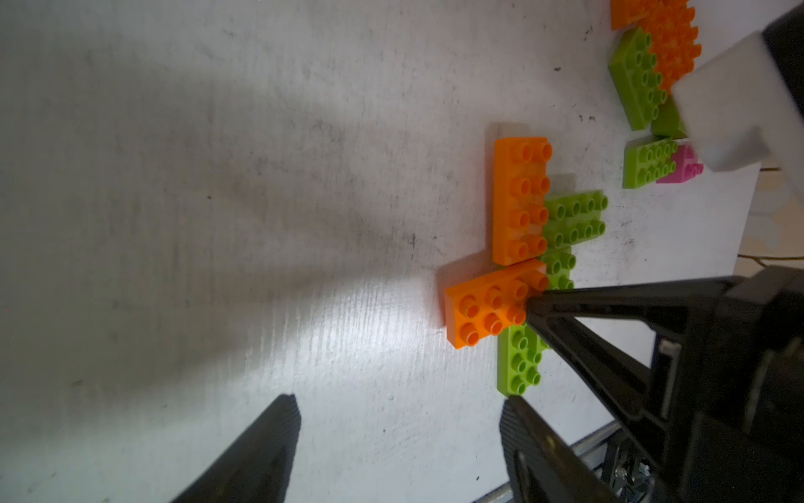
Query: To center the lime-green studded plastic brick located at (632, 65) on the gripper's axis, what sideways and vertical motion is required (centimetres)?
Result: 16.2 centimetres right and 10.7 centimetres up, then it's aligned.
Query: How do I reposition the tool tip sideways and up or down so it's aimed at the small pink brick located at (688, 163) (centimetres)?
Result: Shift 25.8 centimetres right and 4.0 centimetres up.
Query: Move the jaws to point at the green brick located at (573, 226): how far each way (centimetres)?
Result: 11.3 centimetres right and 1.9 centimetres up should do it.
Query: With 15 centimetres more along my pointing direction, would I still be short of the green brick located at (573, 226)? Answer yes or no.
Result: No.
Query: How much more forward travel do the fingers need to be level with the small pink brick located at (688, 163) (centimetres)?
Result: Around 19.4 centimetres forward.
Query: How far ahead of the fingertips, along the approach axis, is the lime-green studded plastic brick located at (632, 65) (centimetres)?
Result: Roughly 16.5 centimetres.
